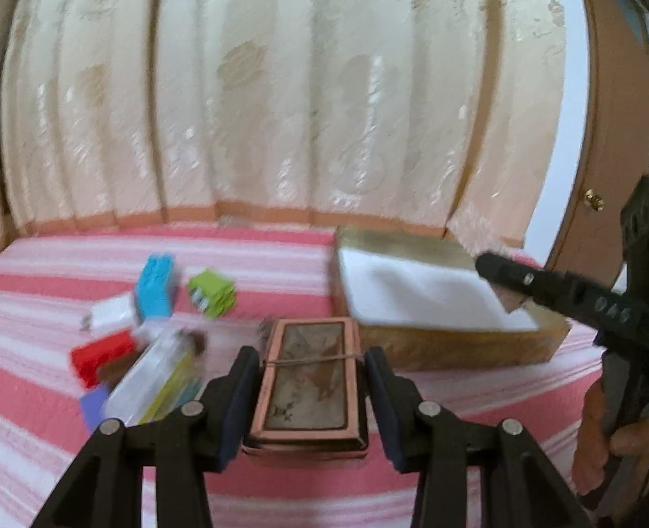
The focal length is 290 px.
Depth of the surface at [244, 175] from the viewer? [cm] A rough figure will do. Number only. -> 43
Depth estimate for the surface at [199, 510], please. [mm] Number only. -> 38
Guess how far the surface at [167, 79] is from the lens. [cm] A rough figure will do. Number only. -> 29
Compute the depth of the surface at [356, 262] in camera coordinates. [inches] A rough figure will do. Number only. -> 15
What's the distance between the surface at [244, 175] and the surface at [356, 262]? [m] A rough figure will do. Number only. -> 0.22
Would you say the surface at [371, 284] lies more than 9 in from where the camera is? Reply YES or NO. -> YES.
